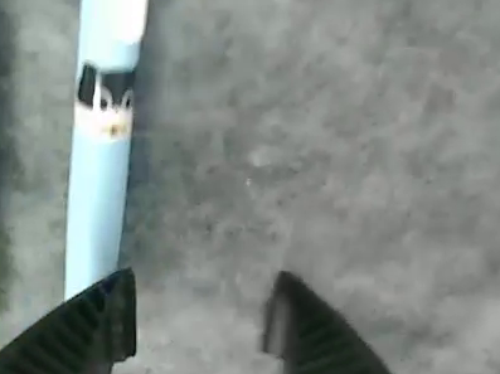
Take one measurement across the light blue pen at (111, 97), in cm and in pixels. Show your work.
Actual size ≈ 1.1 cm
Opposite edges: (75, 95), (133, 99)
Size in the image = √((133 − 75)² + (99 − 95)²) = 58 px
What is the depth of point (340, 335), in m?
0.106
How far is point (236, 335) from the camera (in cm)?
13.3
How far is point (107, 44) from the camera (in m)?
0.100
